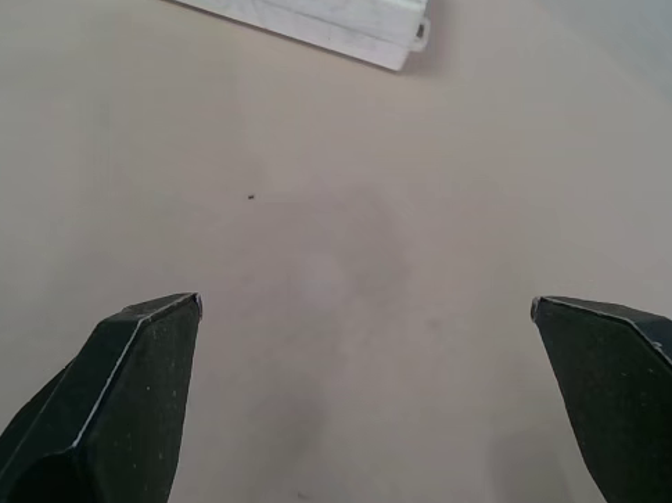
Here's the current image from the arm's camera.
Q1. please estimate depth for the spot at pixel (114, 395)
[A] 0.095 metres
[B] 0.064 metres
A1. [B]

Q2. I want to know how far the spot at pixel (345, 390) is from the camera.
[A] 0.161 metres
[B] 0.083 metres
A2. [A]

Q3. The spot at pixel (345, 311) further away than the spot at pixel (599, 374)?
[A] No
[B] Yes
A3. [B]

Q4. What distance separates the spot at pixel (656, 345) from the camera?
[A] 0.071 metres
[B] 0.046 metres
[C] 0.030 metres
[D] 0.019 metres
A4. [A]

